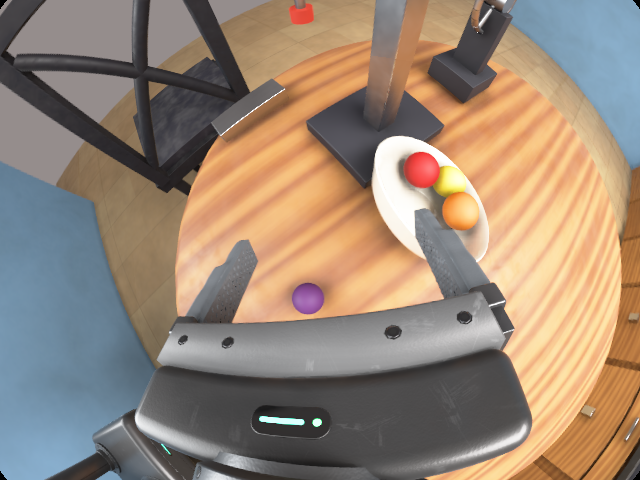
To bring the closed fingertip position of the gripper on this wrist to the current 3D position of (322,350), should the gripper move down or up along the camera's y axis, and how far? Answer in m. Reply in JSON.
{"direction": "down", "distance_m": 0.031}

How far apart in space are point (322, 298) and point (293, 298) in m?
0.036

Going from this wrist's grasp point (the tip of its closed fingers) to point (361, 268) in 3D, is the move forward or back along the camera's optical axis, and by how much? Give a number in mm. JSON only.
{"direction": "forward", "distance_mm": 167}

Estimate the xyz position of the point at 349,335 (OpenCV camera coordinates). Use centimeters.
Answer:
(0.8, 2.6, 6.1)

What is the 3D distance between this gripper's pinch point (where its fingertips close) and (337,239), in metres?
0.178

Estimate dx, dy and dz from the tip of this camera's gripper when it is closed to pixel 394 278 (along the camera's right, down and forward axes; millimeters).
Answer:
(96, 55, 161)

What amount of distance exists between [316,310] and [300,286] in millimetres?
36

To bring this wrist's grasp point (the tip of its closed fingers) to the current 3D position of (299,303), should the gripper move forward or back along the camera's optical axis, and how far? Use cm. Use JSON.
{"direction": "forward", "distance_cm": 12.9}

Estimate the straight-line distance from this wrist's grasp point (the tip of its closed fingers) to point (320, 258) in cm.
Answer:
17.6

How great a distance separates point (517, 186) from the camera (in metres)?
0.323

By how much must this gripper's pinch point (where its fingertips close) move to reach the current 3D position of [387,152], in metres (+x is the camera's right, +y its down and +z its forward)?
(0.081, -0.113, 0.134)

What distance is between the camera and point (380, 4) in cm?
13.7

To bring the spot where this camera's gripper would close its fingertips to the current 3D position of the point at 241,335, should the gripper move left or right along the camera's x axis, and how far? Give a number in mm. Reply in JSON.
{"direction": "left", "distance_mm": 32}

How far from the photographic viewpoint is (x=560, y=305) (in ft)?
0.906

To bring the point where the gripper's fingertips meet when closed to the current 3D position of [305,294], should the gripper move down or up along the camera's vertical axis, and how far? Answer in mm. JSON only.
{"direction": "down", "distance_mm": 68}

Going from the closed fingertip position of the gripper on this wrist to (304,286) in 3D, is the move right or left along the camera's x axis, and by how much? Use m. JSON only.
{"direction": "left", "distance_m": 0.026}

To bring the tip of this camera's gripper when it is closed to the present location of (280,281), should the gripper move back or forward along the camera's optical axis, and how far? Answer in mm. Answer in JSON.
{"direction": "forward", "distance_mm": 173}

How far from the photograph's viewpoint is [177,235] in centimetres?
116.6

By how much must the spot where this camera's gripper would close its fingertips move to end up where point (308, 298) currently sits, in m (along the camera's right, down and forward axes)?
(-0.021, 0.072, 0.127)

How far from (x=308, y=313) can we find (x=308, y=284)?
0.037 m
